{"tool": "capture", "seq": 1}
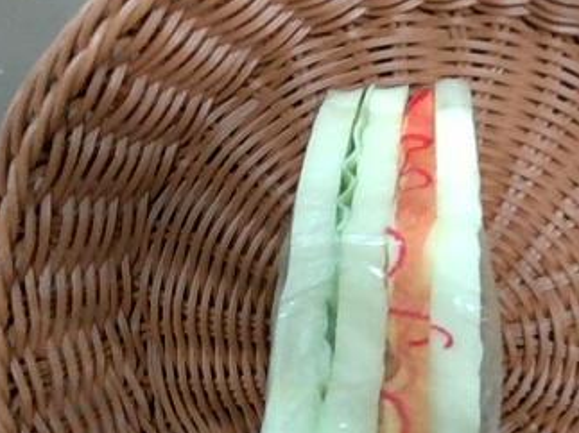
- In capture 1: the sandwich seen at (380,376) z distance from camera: 15 centimetres
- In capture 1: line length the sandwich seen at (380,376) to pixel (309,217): 5 centimetres
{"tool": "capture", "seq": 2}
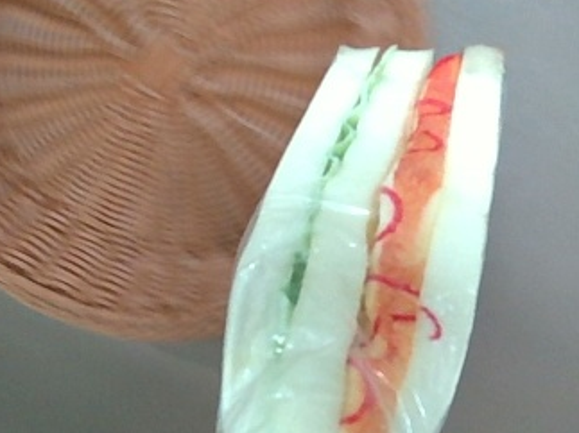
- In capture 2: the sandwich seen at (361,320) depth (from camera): 14 centimetres
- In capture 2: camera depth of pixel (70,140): 43 centimetres
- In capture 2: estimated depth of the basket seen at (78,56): 42 centimetres
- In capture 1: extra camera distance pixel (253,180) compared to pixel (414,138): 5 centimetres
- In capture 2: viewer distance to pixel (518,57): 38 centimetres
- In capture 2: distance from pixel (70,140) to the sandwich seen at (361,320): 33 centimetres
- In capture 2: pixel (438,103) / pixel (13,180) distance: 32 centimetres
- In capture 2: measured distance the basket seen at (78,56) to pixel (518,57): 25 centimetres
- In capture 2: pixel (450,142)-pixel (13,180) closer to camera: pixel (450,142)
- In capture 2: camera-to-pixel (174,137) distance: 41 centimetres
